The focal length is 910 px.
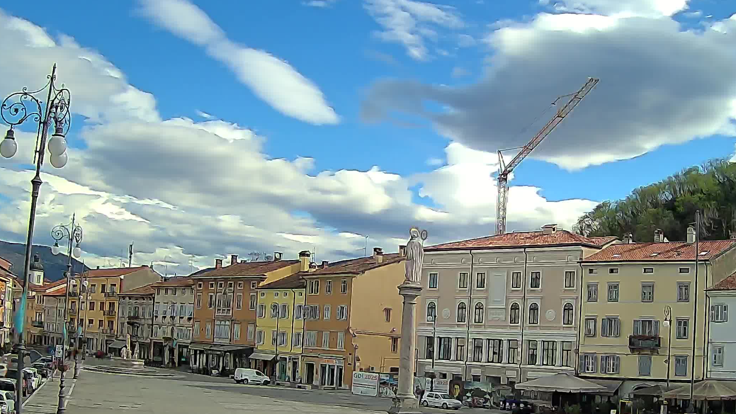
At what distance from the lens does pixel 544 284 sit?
65.8 metres

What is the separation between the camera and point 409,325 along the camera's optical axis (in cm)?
2437

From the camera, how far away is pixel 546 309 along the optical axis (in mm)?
65279

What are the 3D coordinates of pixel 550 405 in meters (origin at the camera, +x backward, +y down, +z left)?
(-60.48, 13.57, -12.47)

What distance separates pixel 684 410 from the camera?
5516 centimetres

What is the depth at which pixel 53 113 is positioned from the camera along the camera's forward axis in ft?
79.6

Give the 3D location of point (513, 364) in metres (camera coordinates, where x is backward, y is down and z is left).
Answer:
(-66.98, 11.87, -10.89)

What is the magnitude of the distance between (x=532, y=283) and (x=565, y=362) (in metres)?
6.50

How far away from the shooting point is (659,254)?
196 ft

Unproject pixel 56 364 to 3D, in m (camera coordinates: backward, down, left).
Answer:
(-67.02, 11.29, 22.03)

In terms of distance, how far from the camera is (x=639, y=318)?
197ft

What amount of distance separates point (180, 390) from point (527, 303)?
2569 cm

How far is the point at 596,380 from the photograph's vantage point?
60997 mm

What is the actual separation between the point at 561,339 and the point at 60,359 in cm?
3361

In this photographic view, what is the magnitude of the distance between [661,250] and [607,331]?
6.77m

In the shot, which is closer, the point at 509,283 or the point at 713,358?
the point at 713,358

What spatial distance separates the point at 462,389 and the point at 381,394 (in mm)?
7097

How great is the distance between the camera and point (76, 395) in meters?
54.2

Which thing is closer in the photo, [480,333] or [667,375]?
[667,375]

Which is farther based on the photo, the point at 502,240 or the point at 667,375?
the point at 502,240

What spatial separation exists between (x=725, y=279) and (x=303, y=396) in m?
31.2
